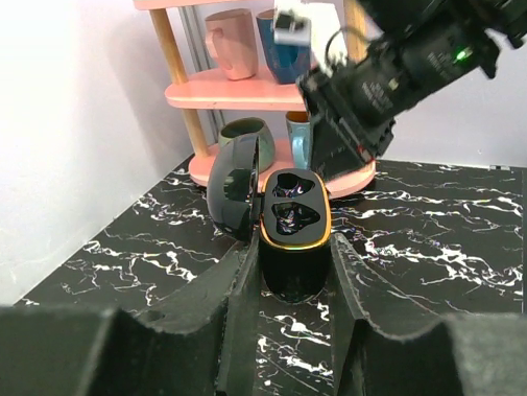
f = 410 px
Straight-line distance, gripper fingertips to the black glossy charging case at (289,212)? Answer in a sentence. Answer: The distance separating the black glossy charging case at (289,212) from the fingertips is 0.018 m.
